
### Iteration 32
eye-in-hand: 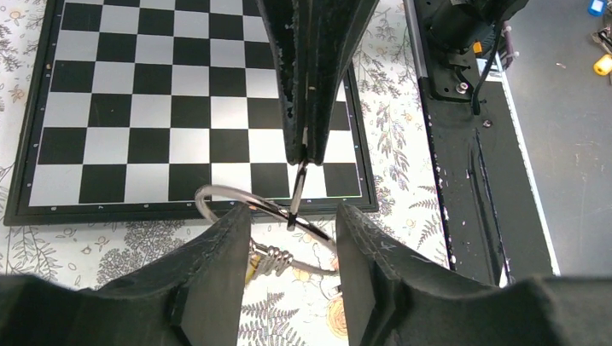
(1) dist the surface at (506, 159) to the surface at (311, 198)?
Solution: 25.6 centimetres
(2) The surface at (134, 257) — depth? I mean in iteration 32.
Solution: 31.0 centimetres

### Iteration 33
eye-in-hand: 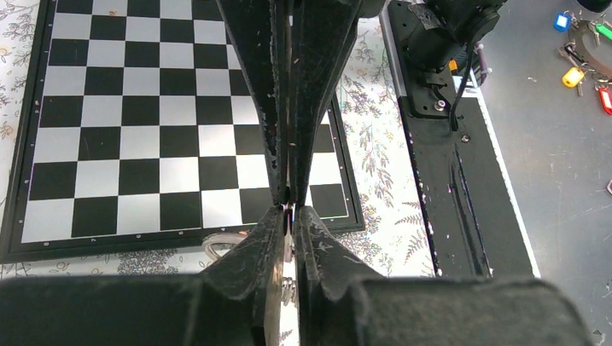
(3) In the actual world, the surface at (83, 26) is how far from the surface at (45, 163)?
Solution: 16.1 centimetres
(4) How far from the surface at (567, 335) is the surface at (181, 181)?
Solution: 34.1 centimetres
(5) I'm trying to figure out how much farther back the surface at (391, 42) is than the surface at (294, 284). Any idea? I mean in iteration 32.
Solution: 13.7 centimetres
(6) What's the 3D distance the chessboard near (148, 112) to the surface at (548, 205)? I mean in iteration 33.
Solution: 48.4 centimetres

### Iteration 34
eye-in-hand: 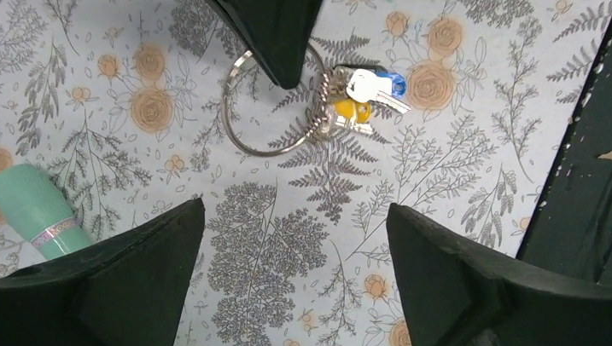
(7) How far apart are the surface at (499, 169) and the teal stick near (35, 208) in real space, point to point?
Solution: 38.3 centimetres
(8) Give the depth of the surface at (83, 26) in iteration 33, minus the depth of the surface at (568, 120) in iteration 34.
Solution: 8.9 centimetres
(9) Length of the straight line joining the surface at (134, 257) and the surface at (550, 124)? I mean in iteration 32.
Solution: 51.5 centimetres
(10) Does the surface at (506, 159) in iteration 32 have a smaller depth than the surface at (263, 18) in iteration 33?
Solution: No
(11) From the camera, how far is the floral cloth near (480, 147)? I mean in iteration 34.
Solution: 30.1 centimetres
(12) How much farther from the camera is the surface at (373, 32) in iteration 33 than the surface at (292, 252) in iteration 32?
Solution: 17.1 centimetres
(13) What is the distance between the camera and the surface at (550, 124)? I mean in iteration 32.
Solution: 48.1 centimetres
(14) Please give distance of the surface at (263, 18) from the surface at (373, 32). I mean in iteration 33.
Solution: 46.0 centimetres
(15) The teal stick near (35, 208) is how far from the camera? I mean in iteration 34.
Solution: 29.6 centimetres
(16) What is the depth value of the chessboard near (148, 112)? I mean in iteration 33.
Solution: 36.1 centimetres
